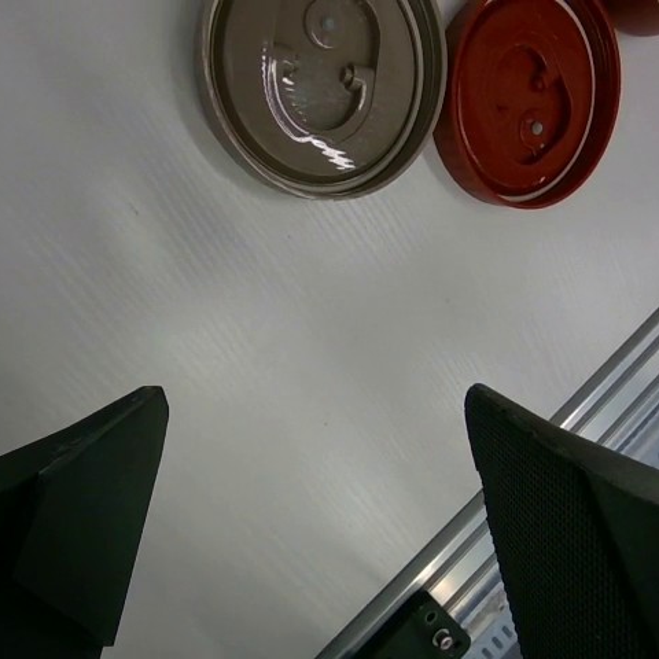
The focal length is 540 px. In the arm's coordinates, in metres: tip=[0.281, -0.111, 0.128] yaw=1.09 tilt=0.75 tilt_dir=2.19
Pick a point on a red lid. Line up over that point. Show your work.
Red lid: pixel (525, 126)
Where the gripper would land: (217, 322)
Offset right in the picture ≈ 0.174 m
Offset up in the picture ≈ 0.096 m
Picture right, in the arm's axes = (cos(yaw), sin(yaw)) = (cos(1.09), sin(1.09)) = (0.462, 0.887)
Picture up, in the arm's axes = (-sin(yaw), cos(yaw)) = (-0.887, 0.462)
Move = offset right * picture right + offset up * picture up = 0.174 * (0.462, 0.887) + 0.096 * (-0.887, 0.462) = (-0.005, 0.199) m
New position = tip + move = (0.281, -0.111) + (-0.005, 0.199) = (0.276, 0.088) m
Distance to move = sqrt((-0.005)^2 + 0.199^2) = 0.199 m
Lined up to begin with (within 0.02 m)? 0.199 >= 0.02, so no
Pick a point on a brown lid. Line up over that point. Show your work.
Brown lid: pixel (323, 89)
Where the gripper would land: (217, 322)
Offset right in the picture ≈ 0.052 m
Offset up in the picture ≈ 0.106 m
Picture right, in the arm's axes = (cos(yaw), sin(yaw)) = (cos(1.09), sin(1.09)) = (0.462, 0.887)
Picture up, in the arm's axes = (-sin(yaw), cos(yaw)) = (-0.887, 0.462)
Move = offset right * picture right + offset up * picture up = 0.052 * (0.462, 0.887) + 0.106 * (-0.887, 0.462) = (-0.070, 0.095) m
New position = tip + move = (0.281, -0.111) + (-0.070, 0.095) = (0.211, -0.016) m
Distance to move = sqrt((-0.070)^2 + 0.095^2) = 0.118 m
Lined up to begin with (within 0.02 m)? 0.118 >= 0.02, so no
